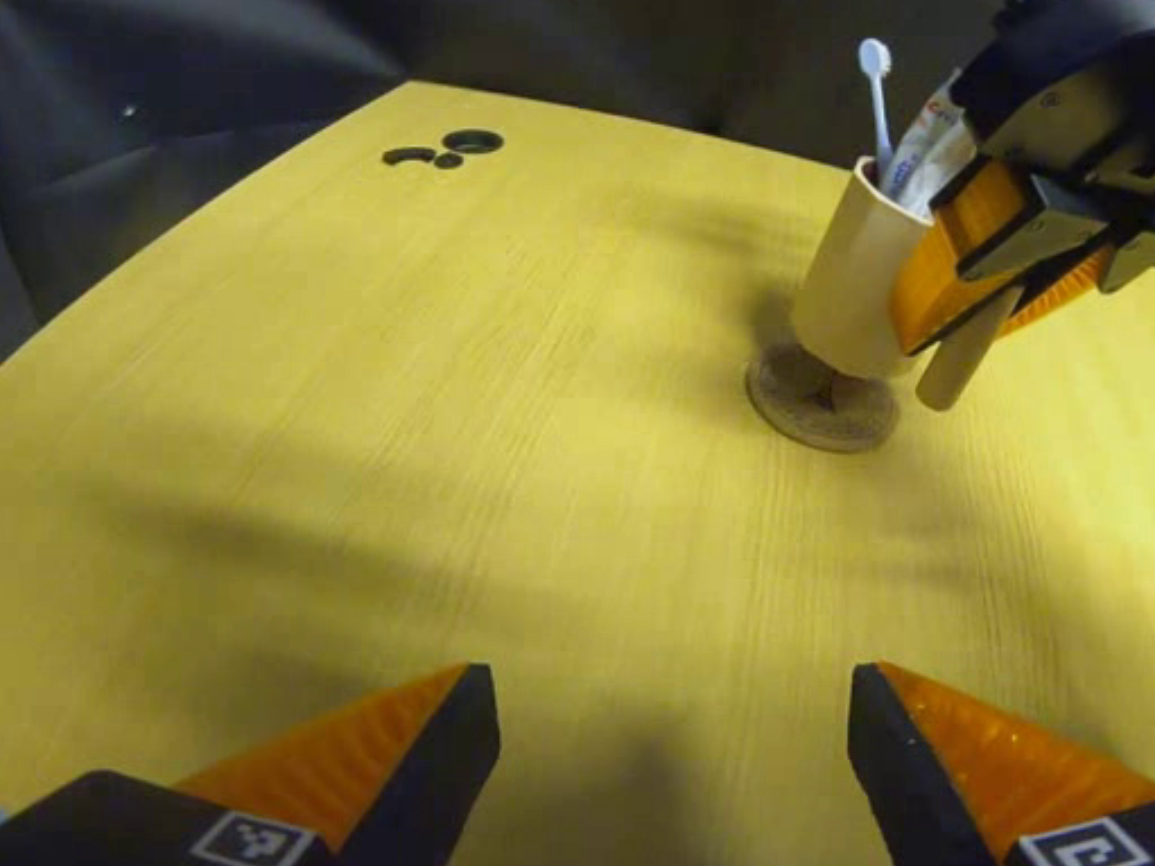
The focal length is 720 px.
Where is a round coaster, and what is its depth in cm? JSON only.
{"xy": [823, 408], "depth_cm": 38.6}
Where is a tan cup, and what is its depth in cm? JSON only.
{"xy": [873, 227], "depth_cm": 30.2}
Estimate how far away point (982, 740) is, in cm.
10.7
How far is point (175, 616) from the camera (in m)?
0.210
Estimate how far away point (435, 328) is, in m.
0.383
